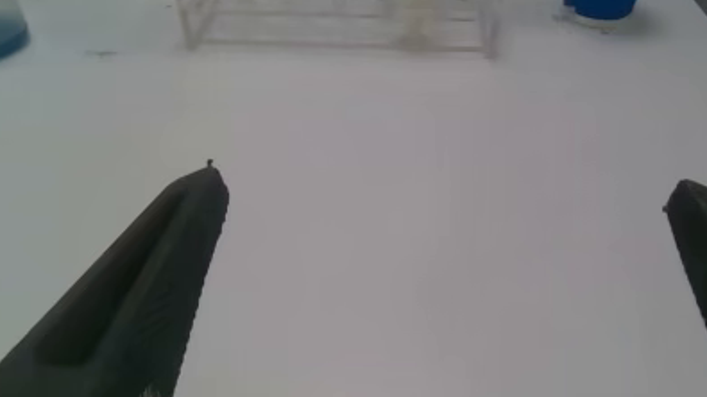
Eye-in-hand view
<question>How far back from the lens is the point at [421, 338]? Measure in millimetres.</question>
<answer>260 millimetres</answer>
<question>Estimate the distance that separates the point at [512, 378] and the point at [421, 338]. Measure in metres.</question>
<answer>0.043 metres</answer>
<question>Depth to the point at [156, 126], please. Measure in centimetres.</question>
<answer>38.3 centimetres</answer>
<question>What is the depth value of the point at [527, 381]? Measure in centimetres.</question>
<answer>24.2 centimetres</answer>
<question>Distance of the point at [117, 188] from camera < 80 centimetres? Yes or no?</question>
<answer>yes</answer>
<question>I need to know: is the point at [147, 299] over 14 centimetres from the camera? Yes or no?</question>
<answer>no</answer>
